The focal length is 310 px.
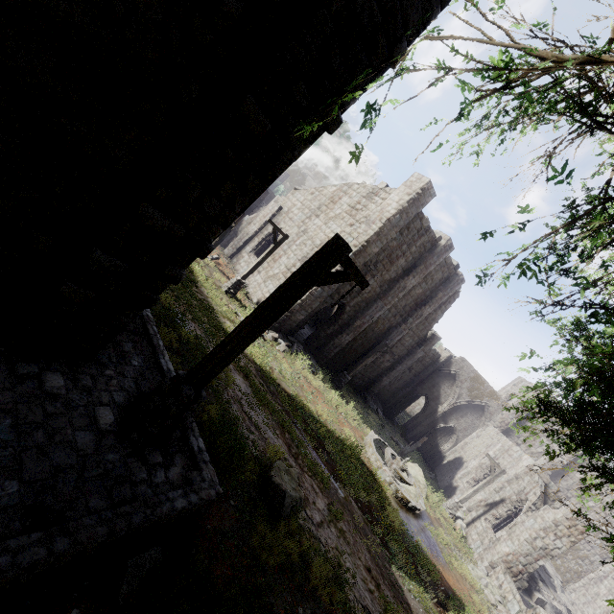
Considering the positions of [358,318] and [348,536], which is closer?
[348,536]

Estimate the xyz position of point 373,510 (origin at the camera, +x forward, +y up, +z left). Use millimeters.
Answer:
(11602, -7704, -2520)

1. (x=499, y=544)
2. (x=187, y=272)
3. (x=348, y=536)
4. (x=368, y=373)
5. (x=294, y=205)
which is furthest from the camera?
(x=368, y=373)

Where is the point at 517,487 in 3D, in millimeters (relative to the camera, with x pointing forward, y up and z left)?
(20250, -11929, -13890)

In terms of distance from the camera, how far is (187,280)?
1435 cm

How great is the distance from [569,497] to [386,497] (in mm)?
27130

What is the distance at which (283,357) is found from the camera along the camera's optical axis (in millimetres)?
16594

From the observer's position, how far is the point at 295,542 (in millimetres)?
7102

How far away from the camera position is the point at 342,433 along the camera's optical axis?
1487cm

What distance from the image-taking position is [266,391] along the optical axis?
38.0 feet

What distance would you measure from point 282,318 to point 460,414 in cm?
2359

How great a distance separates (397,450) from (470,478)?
8373 mm

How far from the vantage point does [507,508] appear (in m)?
19.7

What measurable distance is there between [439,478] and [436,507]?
11.4 m

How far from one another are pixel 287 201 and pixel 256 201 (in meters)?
5.49

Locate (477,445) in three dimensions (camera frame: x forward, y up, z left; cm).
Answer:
(2869, -1295, -1591)

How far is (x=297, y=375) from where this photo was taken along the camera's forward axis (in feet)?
53.8

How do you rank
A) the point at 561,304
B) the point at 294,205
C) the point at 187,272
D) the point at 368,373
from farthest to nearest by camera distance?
the point at 368,373, the point at 294,205, the point at 187,272, the point at 561,304

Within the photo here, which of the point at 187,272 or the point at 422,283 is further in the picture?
the point at 422,283

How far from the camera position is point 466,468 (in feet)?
85.6

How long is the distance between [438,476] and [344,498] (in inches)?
925

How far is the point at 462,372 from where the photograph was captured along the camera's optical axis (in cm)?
3084
